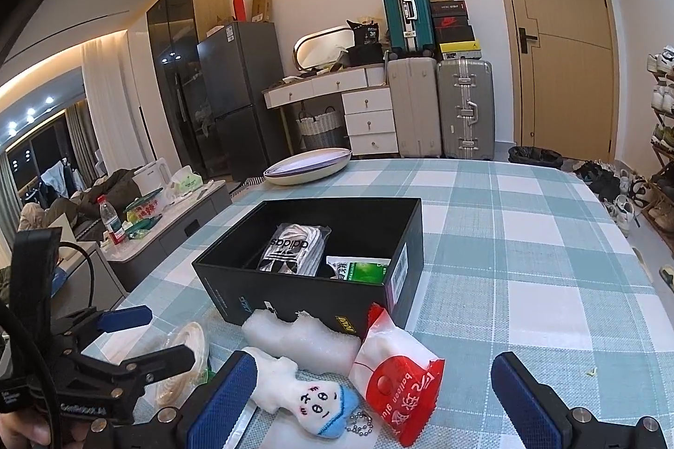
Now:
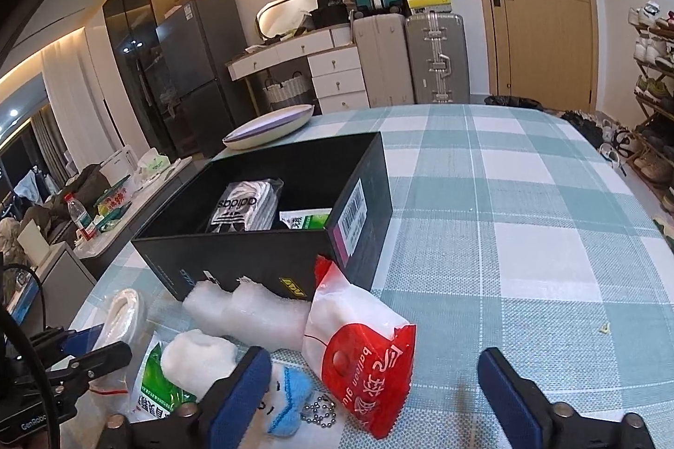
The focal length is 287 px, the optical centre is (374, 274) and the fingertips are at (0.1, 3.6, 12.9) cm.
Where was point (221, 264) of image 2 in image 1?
[280, 298]
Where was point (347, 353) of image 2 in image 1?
[391, 378]
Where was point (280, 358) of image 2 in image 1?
[328, 379]
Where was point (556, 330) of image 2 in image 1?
[550, 371]
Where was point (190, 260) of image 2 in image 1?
[249, 290]
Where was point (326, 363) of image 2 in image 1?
[371, 385]
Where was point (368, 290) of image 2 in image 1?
[406, 331]
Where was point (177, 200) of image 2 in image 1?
[234, 233]
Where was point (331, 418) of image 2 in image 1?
[368, 428]
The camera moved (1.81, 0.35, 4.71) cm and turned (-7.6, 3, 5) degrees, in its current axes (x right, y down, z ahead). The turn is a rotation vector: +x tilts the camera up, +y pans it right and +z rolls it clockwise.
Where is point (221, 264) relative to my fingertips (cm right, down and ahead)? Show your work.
Same point in image 1: (280, 298)
Lens distortion: too large to triangulate
Depth ≈ 16.6 cm
Right of the camera ≈ -9.8 cm
Down from the camera ≈ -0.6 cm
From the fingertips = (right, down, depth) - fingertips = (-9.8, -0.6, 16.6) - (0.1, 3.6, 12.9) = (-9.9, -4.2, 3.7) cm
Would the fingertips close on that exact spot? no
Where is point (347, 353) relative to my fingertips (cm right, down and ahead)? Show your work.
Same point in image 1: (391, 378)
Lens distortion: small
With the camera's turn undone = (391, 378) rotated by (7.6, -3, -5) degrees = (383, 335)
Shift in x = 383 - 347 = 36 px
Pixels from centre = 383 - 374 = 9 px
Depth = (focal length * move right - pixels from centre * move ahead) / shift = (287 * 1.81 - 9 * 4.71) / 36 = (519.47 - 42.39) / 36 = 477.08 / 36 = 13.3 cm
Right of the camera = (x - centre x) * depth / focal length = (347 - 374) * 13.3 / 287 = -1.3 cm
Down from the camera = (y - centre y) * depth / focal length = (353 - 274) * 13.3 / 287 = 3.7 cm
From the fingertips = (right, down, depth) - fingertips = (-1.3, 3.7, 13.3) - (0.1, 3.6, 12.9) = (-1.4, 0.1, 0.4) cm
Would the fingertips close on that exact spot? yes
